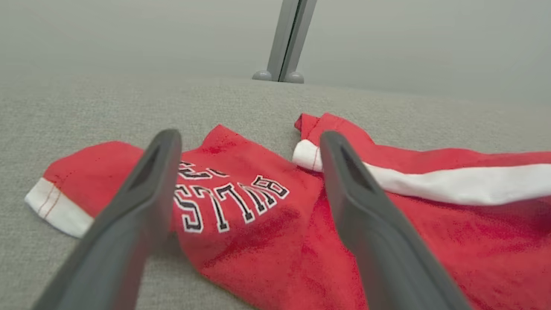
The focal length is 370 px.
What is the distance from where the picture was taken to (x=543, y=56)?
0.83 meters

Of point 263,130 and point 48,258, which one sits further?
point 263,130

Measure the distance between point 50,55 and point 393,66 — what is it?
2.158ft

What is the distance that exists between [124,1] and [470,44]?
0.70 meters

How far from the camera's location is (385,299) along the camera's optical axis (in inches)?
2.70

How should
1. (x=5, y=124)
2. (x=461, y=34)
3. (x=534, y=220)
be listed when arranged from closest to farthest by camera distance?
(x=534, y=220) → (x=5, y=124) → (x=461, y=34)

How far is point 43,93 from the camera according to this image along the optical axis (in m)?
0.29

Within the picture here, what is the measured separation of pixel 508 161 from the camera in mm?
214

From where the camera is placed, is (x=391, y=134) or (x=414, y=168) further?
(x=391, y=134)

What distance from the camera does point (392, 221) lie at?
0.248ft

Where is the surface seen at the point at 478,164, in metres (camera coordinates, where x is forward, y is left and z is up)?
(0.211, -0.115, -0.005)

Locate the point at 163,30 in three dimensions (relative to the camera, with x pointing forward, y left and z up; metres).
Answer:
(0.599, 0.195, 0.214)

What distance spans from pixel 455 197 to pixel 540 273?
5.0 cm

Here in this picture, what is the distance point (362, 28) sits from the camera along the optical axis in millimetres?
688

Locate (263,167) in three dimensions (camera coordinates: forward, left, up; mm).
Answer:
(210, 8, -7)

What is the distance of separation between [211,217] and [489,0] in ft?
2.59

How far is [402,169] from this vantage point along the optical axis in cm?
22.3

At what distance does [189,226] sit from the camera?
16.0 centimetres

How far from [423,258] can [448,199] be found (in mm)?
149

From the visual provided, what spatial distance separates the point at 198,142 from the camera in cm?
27.4

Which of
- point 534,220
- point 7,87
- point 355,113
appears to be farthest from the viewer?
point 355,113

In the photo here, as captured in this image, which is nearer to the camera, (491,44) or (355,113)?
(355,113)
